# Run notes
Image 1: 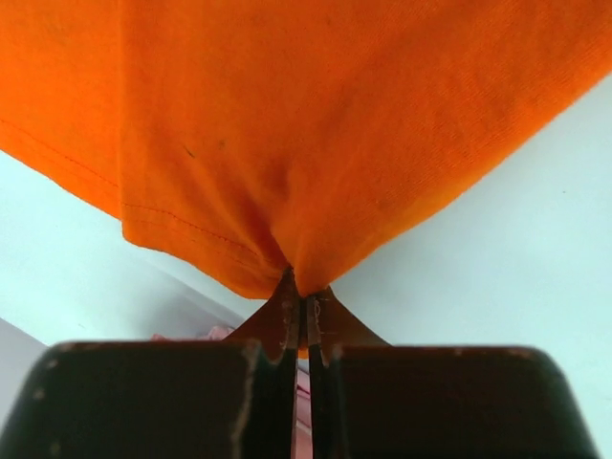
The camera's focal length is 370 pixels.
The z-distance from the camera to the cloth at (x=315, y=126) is 10.9 cm.
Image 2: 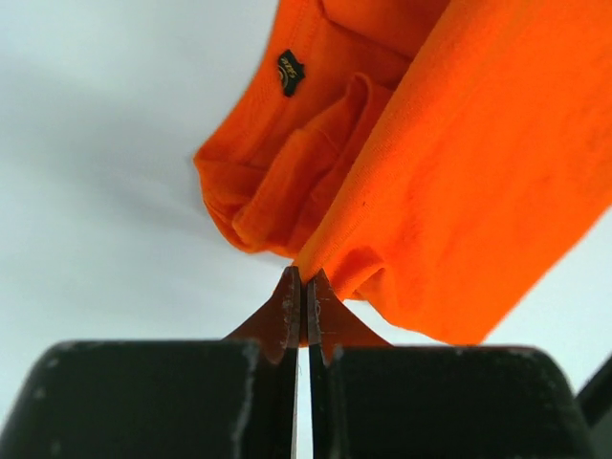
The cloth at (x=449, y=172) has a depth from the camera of 20.8 cm.
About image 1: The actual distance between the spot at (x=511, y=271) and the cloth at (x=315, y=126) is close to 7.7 cm.
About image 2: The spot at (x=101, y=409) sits 3.2 cm from the camera.
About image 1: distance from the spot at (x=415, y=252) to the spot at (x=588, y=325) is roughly 6.0 cm
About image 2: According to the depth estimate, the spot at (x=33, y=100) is 19.8 cm from the camera.
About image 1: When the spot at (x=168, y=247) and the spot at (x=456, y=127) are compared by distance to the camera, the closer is the spot at (x=456, y=127).
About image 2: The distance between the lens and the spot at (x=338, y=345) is 7.6 cm.
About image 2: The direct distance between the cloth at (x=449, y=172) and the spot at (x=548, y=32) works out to 8.0 cm.
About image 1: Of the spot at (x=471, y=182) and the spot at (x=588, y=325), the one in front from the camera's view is the spot at (x=471, y=182).
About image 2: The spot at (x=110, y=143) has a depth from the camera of 20.8 cm.
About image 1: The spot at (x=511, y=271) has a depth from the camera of 11.9 cm.
